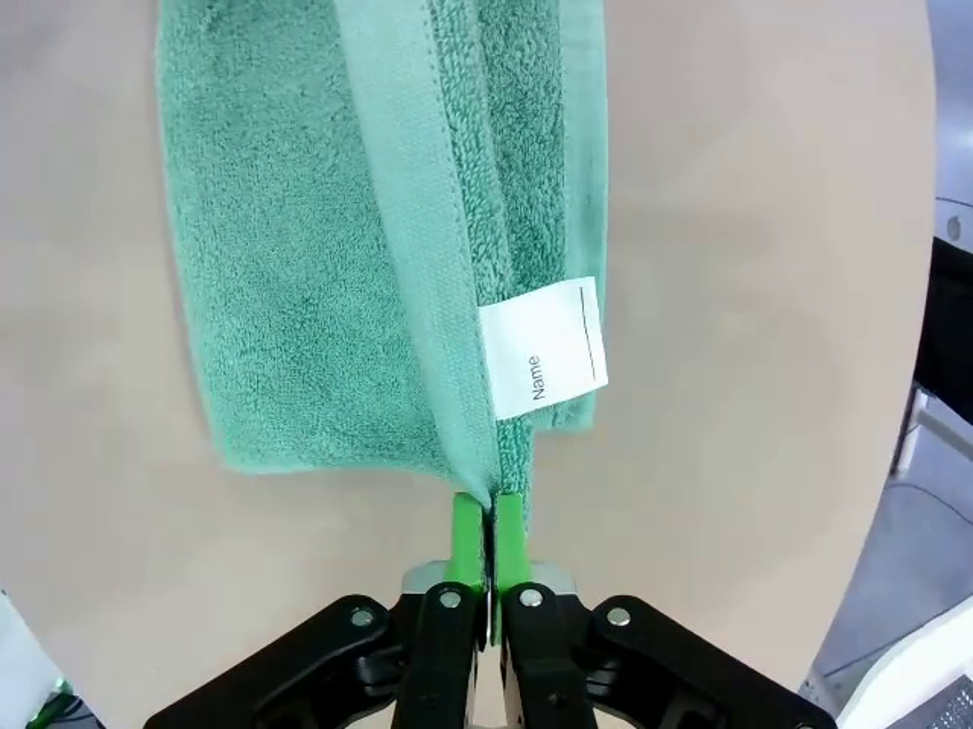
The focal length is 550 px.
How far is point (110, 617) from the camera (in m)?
0.254
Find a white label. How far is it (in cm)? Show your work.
Position in the image: (541, 334)
Edge pixels: (535, 292), (553, 402)
Apparent size = √((553 - 535)² + (402 - 292)²) = 111 px
Physical size ≈ 3.0 cm
Distance from the camera = focal length × physical size / apparent size = 550 × 3.0 / 111 = 14.9 cm
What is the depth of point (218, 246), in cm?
17.7
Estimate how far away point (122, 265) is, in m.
0.187
